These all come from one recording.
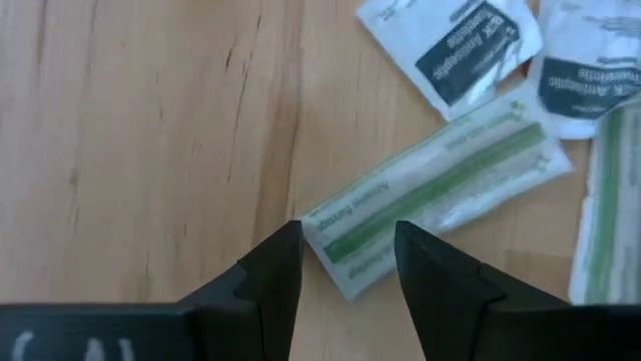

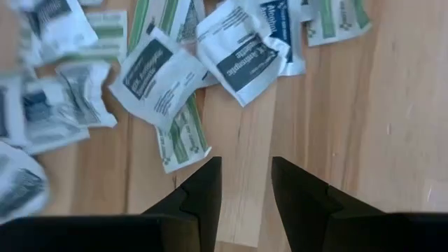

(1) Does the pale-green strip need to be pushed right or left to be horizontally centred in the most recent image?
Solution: left
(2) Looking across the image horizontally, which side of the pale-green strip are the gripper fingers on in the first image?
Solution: left
